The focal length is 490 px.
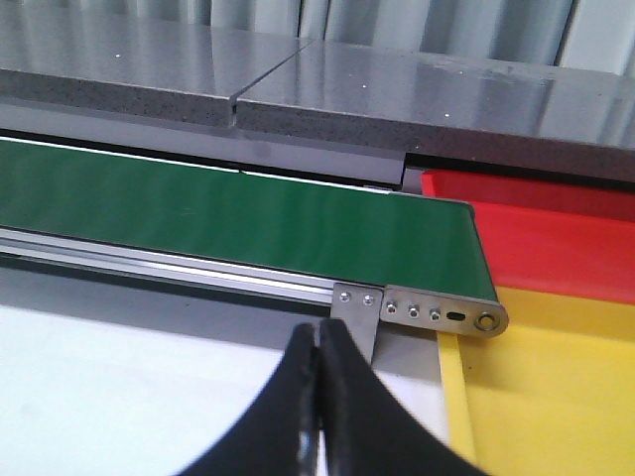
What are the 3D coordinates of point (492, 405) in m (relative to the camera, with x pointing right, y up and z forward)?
(0.119, -0.119, 0.328)

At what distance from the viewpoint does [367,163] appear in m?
0.635

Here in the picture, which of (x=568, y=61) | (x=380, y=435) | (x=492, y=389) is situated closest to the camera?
(x=380, y=435)

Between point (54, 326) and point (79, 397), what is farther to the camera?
point (54, 326)

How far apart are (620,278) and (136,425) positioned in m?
0.454

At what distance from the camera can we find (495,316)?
0.316 metres

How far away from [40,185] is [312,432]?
16.32 inches

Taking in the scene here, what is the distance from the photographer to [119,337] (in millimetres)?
361

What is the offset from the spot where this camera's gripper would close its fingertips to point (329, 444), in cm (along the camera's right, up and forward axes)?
(0.0, -0.6, -3.1)

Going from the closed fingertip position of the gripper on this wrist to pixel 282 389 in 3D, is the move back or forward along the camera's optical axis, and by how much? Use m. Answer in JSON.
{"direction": "back", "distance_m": 0.034}

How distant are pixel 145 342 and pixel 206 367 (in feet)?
0.174

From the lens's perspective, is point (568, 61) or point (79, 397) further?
point (568, 61)

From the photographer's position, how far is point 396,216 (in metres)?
0.415

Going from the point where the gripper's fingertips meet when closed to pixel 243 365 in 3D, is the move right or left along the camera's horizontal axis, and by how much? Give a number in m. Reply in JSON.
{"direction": "left", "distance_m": 0.053}

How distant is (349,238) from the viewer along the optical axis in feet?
1.235

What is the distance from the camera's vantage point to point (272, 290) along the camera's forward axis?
1.101 ft

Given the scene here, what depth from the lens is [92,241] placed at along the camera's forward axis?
34.3 centimetres

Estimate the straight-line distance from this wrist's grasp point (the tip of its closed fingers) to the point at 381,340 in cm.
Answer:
27.4

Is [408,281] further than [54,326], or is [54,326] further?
[54,326]

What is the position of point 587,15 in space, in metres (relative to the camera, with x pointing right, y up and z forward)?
(0.581, 0.449, 1.047)

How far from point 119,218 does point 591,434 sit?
35.7cm

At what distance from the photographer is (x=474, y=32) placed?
1.132 meters

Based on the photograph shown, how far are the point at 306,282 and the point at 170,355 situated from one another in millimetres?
113

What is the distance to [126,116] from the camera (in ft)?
2.129

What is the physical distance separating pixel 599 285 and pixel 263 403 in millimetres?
483

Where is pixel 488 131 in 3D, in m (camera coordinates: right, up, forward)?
(0.204, 0.111, 0.574)

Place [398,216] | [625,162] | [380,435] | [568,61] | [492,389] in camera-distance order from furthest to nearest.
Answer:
1. [568,61]
2. [625,162]
3. [398,216]
4. [492,389]
5. [380,435]
